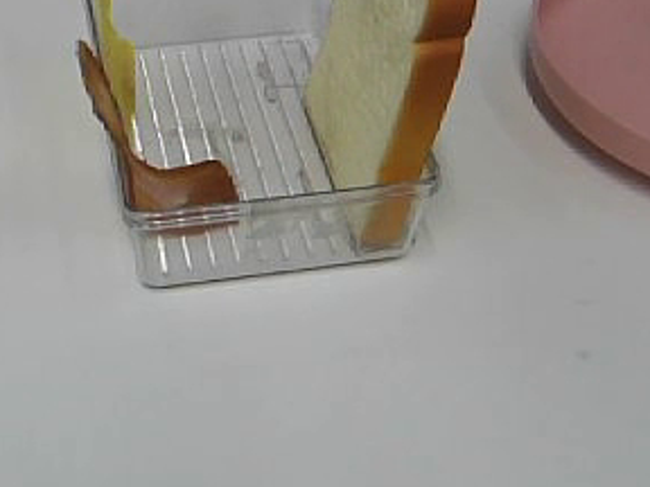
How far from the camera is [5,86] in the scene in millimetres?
561

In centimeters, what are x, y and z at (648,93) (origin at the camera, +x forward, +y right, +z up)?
(59.2, 16.2, 7.5)

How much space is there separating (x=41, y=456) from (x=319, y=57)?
24.1 cm

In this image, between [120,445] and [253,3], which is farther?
[253,3]

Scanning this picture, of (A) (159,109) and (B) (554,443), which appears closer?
(B) (554,443)

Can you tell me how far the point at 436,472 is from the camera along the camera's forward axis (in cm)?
42.4

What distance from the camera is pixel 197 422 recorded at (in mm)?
428

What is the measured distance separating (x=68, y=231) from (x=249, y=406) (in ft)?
0.411

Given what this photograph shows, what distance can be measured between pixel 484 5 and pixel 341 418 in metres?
0.301

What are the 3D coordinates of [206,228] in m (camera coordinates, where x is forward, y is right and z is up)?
(0.462, -0.049, 0.006)

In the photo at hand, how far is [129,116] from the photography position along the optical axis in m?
0.541

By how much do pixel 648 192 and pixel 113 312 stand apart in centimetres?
25.8

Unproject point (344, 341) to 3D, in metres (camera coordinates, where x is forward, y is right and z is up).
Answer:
(0.464, 0.008, -0.041)

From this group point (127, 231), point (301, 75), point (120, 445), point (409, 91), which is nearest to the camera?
point (120, 445)

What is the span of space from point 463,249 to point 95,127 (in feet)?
0.617

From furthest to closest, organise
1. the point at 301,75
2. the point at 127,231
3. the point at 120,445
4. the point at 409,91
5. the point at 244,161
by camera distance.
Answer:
the point at 301,75 → the point at 244,161 → the point at 127,231 → the point at 409,91 → the point at 120,445

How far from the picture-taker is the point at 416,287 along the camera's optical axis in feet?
1.610

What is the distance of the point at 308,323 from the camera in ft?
1.539

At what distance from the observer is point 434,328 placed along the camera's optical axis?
475 millimetres

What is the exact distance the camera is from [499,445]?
17.16 inches

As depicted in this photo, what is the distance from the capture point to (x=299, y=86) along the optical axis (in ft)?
1.908

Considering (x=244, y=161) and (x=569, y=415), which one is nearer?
(x=569, y=415)

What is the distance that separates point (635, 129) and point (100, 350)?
267mm
